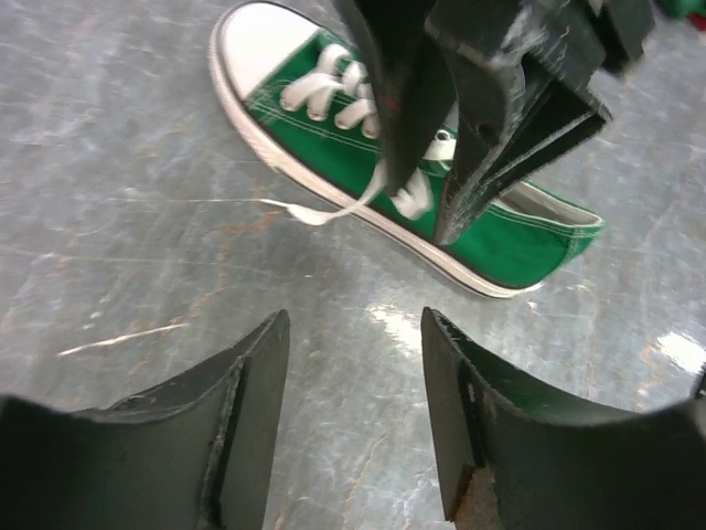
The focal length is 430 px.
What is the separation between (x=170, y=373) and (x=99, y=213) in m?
0.106

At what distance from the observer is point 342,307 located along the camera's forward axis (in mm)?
266

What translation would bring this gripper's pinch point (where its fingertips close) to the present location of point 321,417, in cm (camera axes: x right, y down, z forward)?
(-2.0, 6.8, 9.8)

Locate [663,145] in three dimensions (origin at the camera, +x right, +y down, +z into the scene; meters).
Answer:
(0.244, -0.097, 0.343)

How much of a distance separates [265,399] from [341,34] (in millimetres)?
296

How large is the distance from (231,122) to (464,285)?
0.187m

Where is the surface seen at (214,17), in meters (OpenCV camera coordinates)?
(-0.103, -0.178, 0.306)

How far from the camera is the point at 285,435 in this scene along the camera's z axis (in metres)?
0.242

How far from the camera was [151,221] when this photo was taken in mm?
261

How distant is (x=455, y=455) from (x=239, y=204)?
0.218 meters

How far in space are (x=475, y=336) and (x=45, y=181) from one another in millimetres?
280

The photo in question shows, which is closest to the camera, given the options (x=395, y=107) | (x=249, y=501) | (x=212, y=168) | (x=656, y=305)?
(x=249, y=501)

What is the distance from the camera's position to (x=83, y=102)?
0.898 ft

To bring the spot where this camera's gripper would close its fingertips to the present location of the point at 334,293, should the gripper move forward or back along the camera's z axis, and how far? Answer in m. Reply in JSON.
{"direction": "forward", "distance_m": 0.119}

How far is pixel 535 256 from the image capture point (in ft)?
0.784

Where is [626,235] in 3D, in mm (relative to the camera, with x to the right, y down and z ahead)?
(196, -23, 314)

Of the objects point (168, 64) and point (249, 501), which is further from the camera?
point (168, 64)

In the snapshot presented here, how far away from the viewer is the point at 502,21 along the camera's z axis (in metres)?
0.085

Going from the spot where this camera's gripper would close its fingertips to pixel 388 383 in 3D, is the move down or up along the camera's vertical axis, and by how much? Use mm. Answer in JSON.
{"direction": "down", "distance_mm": 51}

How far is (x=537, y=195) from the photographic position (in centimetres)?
23.8

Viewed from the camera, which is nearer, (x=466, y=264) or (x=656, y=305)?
(x=466, y=264)

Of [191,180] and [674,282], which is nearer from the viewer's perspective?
[191,180]

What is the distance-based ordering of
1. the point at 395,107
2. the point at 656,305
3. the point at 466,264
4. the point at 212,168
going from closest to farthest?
the point at 395,107
the point at 466,264
the point at 212,168
the point at 656,305

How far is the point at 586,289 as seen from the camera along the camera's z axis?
0.975ft

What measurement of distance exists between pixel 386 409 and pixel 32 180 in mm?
251

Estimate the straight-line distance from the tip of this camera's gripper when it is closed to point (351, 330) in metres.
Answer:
0.116

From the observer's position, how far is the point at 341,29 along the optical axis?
32.1cm
